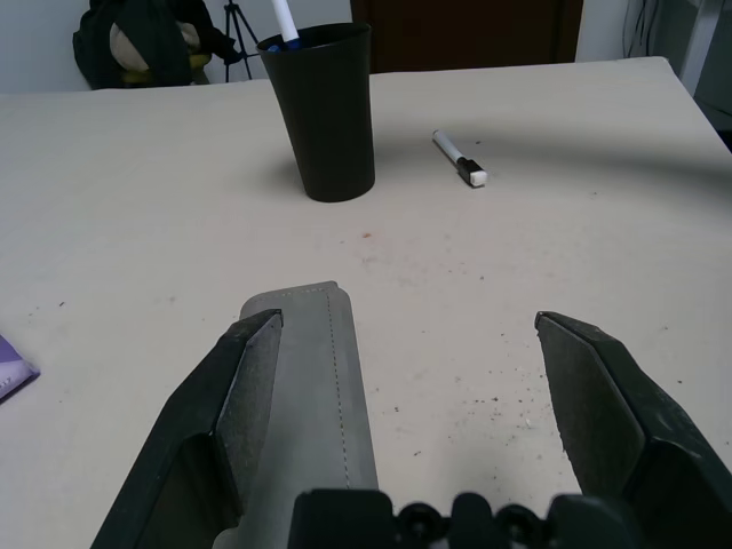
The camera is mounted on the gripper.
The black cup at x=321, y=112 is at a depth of 30.6 cm.
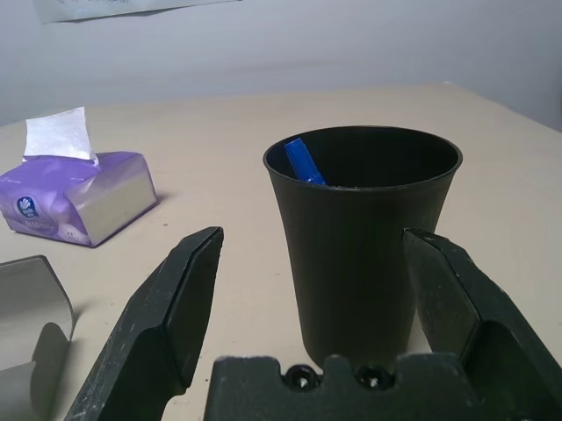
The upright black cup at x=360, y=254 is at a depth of 13.4 cm.
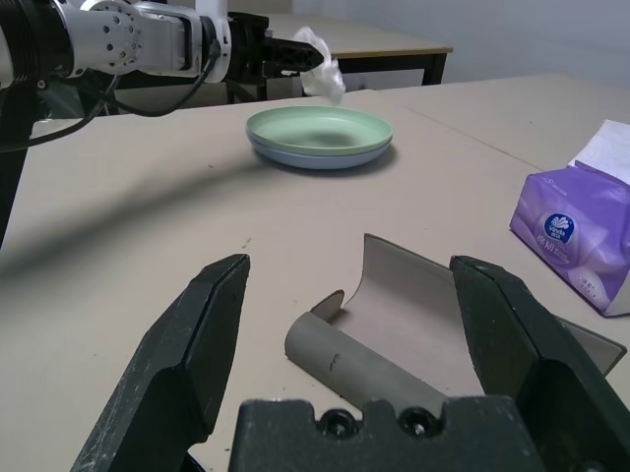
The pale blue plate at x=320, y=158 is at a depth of 43.5 cm.
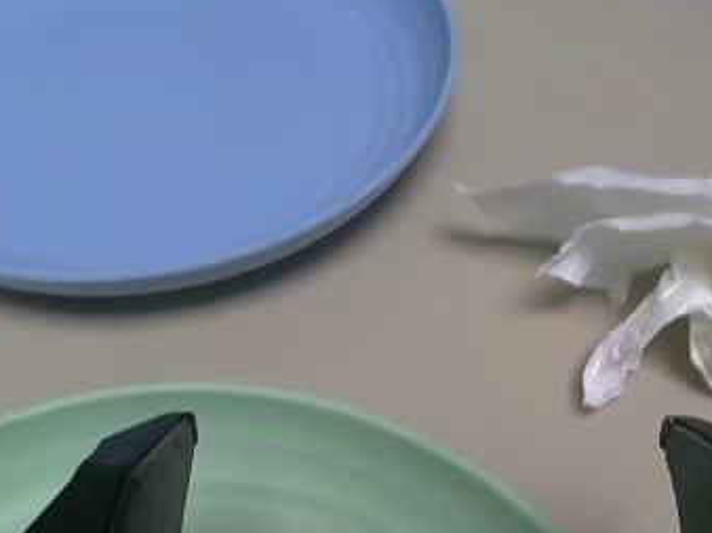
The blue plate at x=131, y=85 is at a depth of 27.1 cm.
